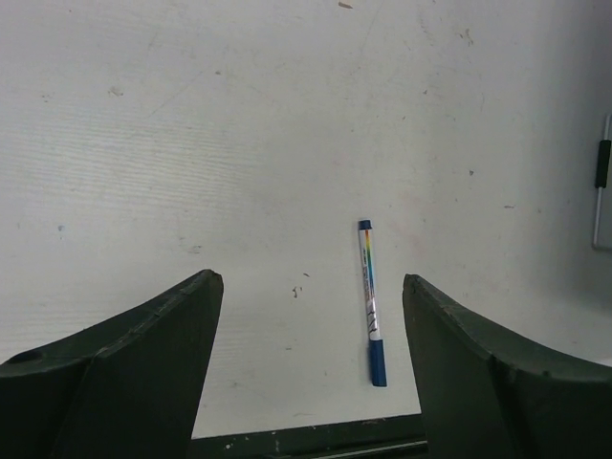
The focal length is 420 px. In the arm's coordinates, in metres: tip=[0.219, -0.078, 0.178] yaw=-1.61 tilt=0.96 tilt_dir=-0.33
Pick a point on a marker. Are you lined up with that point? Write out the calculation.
Marker: at (369, 281)
Going straight down, the gripper lands at: (230, 260)
Offset right in the image: about 0.116 m
Offset up in the image: about -0.018 m
Image right, in the arm's axes = (cos(yaw), sin(yaw)) = (cos(-1.61), sin(-1.61)) = (-0.039, -0.999)
Image up, in the arm's axes = (-sin(yaw), cos(yaw)) = (0.999, -0.039)
Move = offset right * image right + offset up * image up = 0.116 * (-0.039, -0.999) + (-0.018) * (0.999, -0.039) = (-0.023, -0.115) m
Goal = tip + move = (0.219, -0.078) + (-0.023, -0.115) = (0.196, -0.193) m
Distance to move = sqrt((-0.023)^2 + (-0.115)^2) = 0.117 m
Lined up (within 0.02 m)? 0.117 >= 0.02, so no
